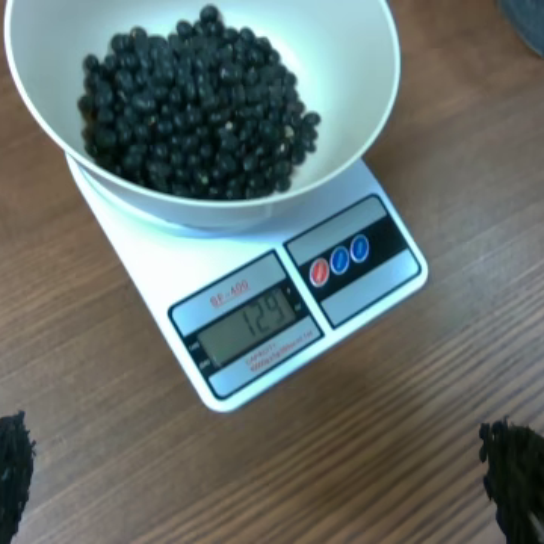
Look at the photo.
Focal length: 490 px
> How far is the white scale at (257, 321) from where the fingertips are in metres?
0.169
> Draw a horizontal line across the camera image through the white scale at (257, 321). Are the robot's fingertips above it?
no
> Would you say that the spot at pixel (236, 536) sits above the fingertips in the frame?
no
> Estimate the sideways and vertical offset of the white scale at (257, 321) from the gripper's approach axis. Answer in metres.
left by 0.007 and down by 0.067
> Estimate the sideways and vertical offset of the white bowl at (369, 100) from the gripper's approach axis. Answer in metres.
right by 0.047 and up by 0.044
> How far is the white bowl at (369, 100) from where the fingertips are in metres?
0.184
